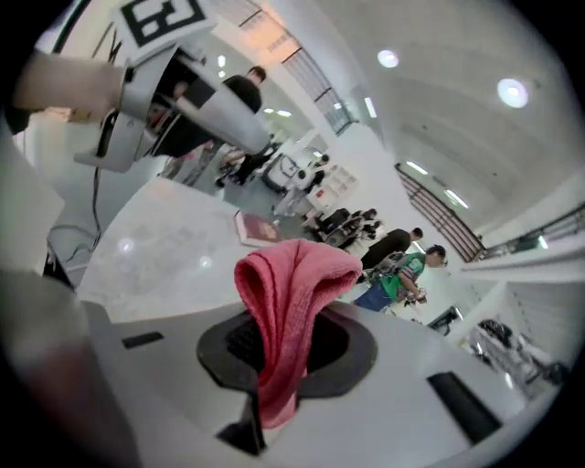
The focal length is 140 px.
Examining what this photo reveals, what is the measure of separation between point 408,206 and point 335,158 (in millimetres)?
2345

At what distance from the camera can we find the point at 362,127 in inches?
128.59

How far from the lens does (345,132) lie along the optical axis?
11.686 ft

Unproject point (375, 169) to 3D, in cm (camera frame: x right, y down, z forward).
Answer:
(210.8, -149.4, 304.0)

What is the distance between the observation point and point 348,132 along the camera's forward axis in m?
3.507

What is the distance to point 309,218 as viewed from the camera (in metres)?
3.684

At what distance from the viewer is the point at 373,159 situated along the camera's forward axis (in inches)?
120.82

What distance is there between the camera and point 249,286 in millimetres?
78

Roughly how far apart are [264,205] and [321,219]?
61.24 inches

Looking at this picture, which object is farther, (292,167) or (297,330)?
(292,167)

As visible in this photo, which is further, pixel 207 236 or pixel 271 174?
pixel 271 174

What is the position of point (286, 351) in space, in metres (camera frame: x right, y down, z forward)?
(-0.003, 0.071, 0.064)

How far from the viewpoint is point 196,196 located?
47.9 cm

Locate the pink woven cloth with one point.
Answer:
(292, 284)

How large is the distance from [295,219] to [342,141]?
279.3 cm

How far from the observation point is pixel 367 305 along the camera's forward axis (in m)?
1.361

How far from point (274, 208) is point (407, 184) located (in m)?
4.396

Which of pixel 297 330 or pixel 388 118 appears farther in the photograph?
pixel 388 118
